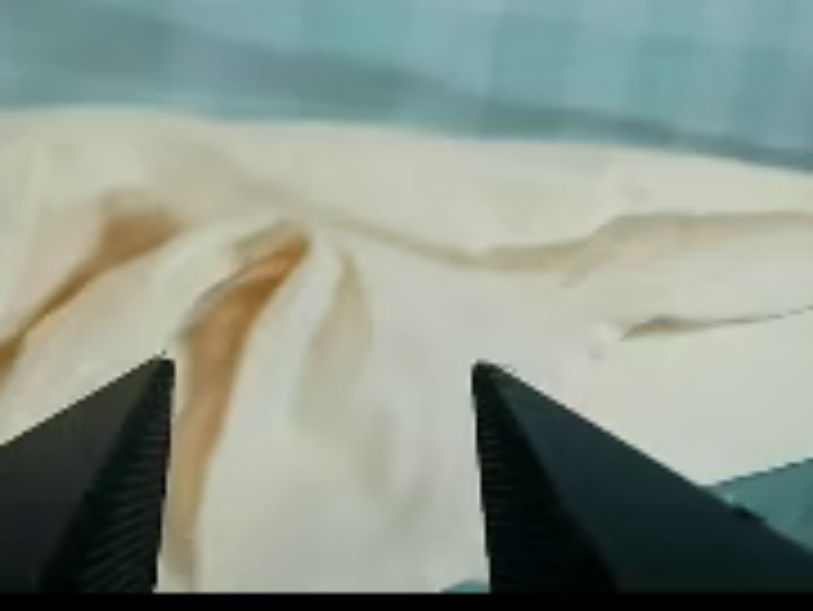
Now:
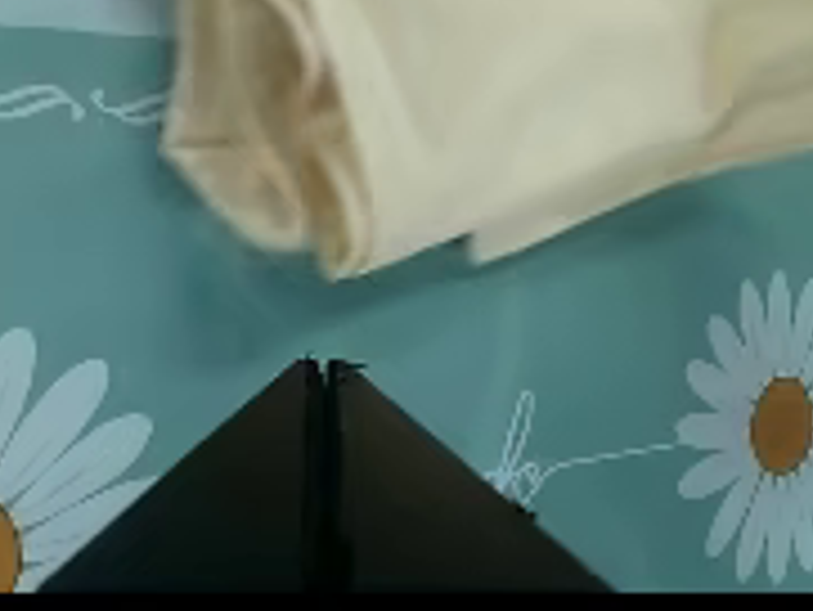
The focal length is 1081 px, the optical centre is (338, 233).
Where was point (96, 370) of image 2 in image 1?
out of view
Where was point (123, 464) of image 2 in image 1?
out of view
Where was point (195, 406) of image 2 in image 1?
out of view
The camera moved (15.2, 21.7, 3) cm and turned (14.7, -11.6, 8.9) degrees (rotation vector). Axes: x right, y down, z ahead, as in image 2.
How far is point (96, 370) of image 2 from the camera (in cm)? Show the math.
Match in image 1: out of view, so can't triangulate
Depth by eye ≈ 28.0 cm
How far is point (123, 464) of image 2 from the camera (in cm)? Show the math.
Match in image 1: out of view, so can't triangulate
Depth by eye ≈ 28.4 cm
